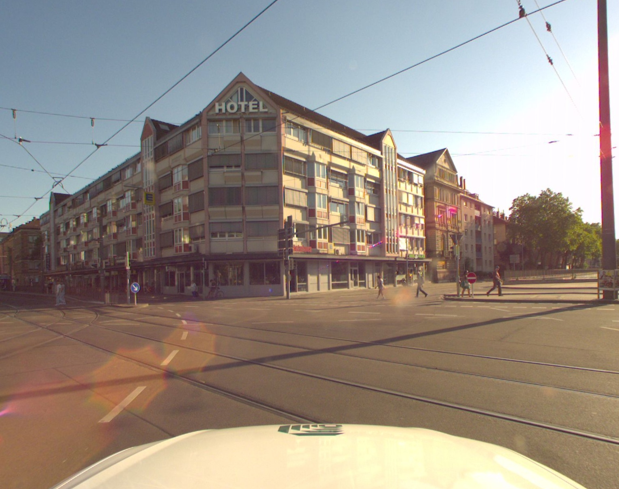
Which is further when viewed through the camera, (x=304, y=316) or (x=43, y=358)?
(x=304, y=316)

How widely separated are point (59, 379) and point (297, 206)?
3156 centimetres

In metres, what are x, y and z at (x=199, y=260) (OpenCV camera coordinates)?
(-9.69, 1.38, 34.46)

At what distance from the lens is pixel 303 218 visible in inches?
1481

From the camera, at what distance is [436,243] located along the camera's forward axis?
199ft

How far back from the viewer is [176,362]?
24.5ft

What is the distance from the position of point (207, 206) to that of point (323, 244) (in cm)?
1175

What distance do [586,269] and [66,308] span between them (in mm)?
44419

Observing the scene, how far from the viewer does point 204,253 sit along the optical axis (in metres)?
35.8

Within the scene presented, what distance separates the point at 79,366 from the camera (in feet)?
23.7

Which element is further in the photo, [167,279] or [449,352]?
[167,279]

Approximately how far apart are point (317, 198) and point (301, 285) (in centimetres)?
858

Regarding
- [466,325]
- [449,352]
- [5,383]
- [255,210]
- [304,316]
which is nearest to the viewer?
[5,383]

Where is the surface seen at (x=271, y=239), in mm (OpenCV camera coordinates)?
(-3383, -440, 34907)

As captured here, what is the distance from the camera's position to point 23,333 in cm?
1267

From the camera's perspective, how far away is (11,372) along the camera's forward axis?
6.78 meters

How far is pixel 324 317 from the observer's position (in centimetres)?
1441

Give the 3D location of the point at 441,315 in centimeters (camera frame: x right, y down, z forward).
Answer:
(478, 254, 1409)

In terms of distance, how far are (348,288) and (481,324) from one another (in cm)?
3124

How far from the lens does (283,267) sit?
3518 centimetres

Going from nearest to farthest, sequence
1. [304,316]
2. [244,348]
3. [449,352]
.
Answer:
1. [449,352]
2. [244,348]
3. [304,316]

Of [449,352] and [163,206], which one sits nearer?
[449,352]

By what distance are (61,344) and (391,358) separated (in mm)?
8512
